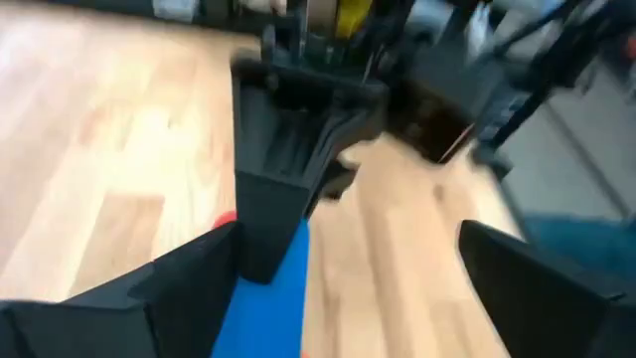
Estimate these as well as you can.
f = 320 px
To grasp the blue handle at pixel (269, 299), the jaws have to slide left.
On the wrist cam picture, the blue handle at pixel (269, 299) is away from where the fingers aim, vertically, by 21 mm down.
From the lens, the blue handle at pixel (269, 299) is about 112 mm away.
